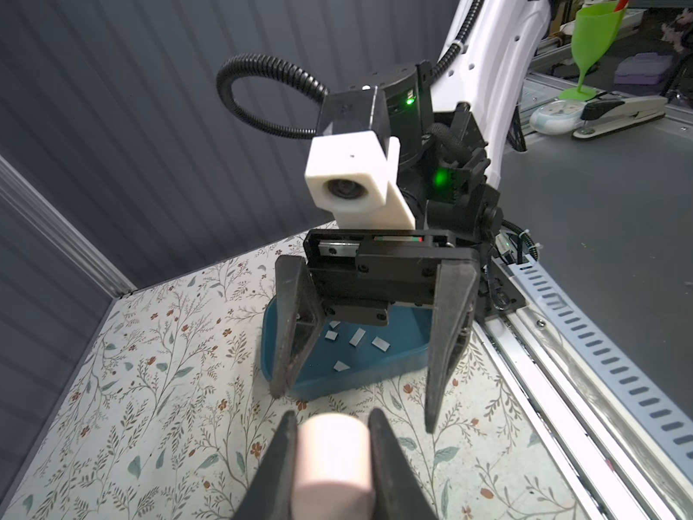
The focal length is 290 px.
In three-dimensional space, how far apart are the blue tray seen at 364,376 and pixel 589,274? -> I'd say 33.9 centimeters.
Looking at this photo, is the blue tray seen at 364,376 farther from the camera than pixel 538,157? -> no
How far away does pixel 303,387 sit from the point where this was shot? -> Estimated at 34.4 centimeters.
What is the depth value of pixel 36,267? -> 56.6 centimeters or so.
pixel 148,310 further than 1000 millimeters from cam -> no
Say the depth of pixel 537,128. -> It's 68.4 centimeters away.
